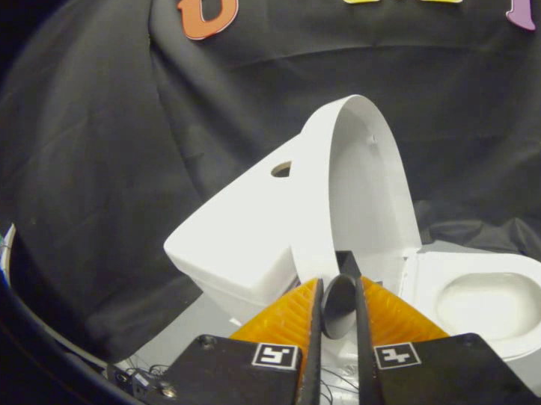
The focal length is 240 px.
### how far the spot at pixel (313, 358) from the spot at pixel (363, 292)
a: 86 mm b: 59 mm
b

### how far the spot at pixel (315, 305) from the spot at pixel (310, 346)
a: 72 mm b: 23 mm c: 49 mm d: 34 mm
d

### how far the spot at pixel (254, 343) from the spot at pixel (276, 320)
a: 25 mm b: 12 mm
a

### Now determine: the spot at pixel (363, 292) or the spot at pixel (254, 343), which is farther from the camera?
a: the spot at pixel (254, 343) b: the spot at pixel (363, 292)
b

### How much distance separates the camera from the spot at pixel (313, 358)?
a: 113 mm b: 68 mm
b

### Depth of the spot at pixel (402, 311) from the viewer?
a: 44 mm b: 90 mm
b

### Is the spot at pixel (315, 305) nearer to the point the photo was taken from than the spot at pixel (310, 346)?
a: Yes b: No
b

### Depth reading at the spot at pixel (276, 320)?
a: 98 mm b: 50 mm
a

